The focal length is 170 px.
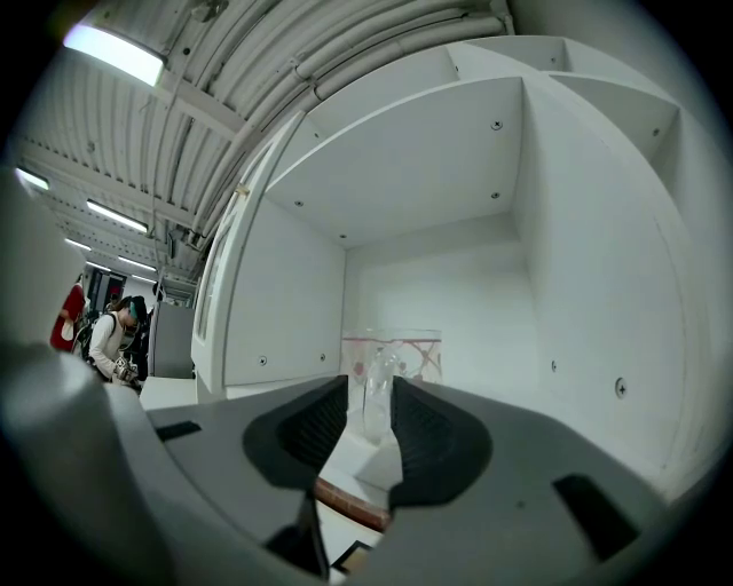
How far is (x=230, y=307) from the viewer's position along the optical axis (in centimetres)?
20.2

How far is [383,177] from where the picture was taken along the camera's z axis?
0.763 feet

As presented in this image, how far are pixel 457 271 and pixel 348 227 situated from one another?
237 mm

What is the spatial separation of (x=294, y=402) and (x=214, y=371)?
0.689ft

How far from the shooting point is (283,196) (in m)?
0.263

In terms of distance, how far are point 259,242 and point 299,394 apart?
0.861 ft

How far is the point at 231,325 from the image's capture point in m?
0.200

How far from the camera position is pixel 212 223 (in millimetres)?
1596

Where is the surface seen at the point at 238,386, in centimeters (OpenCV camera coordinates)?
(-17.4, 12.6, 18.2)

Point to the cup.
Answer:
(392, 365)

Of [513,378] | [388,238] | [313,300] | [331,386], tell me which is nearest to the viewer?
[331,386]

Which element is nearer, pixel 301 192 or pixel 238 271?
pixel 238 271

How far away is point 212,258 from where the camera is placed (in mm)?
349

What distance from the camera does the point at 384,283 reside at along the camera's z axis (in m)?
0.369

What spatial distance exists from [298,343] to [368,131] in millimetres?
340

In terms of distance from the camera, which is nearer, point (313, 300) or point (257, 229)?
point (257, 229)

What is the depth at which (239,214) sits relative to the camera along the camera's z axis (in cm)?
23.4

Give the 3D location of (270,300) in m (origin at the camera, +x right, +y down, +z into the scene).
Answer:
(-0.159, 0.013, 0.259)
